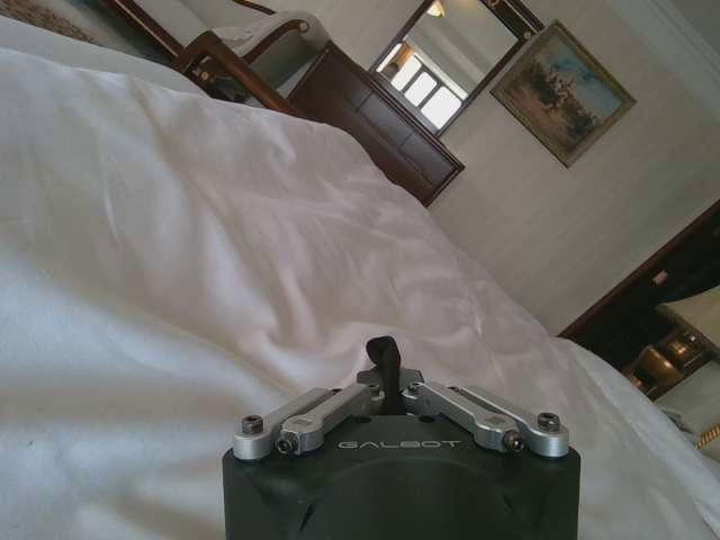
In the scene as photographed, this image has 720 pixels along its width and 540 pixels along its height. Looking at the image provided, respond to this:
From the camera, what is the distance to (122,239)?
19.4 centimetres

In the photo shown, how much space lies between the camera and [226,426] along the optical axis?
0.19m

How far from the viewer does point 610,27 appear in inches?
117.25

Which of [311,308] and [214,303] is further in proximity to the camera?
[311,308]

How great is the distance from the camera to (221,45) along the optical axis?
55.33 inches

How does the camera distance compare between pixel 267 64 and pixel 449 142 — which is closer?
pixel 267 64

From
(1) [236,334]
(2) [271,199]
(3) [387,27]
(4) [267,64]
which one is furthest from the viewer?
(3) [387,27]

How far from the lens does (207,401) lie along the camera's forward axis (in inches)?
7.30

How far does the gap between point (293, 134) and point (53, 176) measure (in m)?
0.55

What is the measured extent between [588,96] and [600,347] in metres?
1.87

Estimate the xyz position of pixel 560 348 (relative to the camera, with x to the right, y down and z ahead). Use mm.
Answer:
(611, 223, 1362)

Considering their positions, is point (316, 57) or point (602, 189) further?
point (602, 189)

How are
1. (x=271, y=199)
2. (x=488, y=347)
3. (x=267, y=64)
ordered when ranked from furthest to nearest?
(x=267, y=64), (x=488, y=347), (x=271, y=199)

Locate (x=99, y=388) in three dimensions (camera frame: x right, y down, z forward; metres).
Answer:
(-0.090, 0.039, 0.151)

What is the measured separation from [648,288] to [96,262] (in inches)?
151.30

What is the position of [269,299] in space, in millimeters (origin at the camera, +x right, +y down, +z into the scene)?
(-56, 14, 265)

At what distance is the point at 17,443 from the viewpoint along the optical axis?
124 millimetres

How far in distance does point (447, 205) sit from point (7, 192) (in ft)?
11.17

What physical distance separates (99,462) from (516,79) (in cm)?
350.8

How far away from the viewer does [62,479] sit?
5.14 inches

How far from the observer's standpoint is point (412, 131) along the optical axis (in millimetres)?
2854

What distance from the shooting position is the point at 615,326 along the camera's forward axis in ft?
11.10

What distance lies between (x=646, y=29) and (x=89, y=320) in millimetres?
3832
